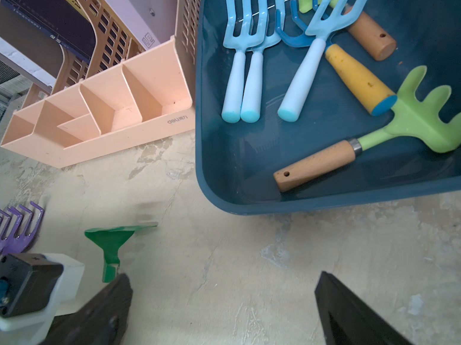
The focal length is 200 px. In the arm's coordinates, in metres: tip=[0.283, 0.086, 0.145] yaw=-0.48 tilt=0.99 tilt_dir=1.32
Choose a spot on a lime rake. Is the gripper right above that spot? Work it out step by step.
Lime rake: at (424, 122)
Spot straight below the gripper: (266, 290)
Offset right in the image ≈ 0.165 m
Offset up in the image ≈ 0.132 m
Image right, in the arm's axes = (cos(yaw), sin(yaw)) = (cos(-0.48), sin(-0.48)) = (0.887, -0.462)
Image up, in the arm's axes = (-sin(yaw), cos(yaw)) = (0.462, 0.887)
Move = offset right × image right + offset up × image up = 0.165 × (0.887, -0.462) + 0.132 × (0.462, 0.887) = (0.207, 0.041) m
Target = tip + move = (0.283, 0.086) + (0.207, 0.041) = (0.490, 0.127) m
Length of the move = √(0.207² + 0.041²) = 0.211 m
Lined up (within 0.02 m)? 0.211 ≥ 0.02, so no
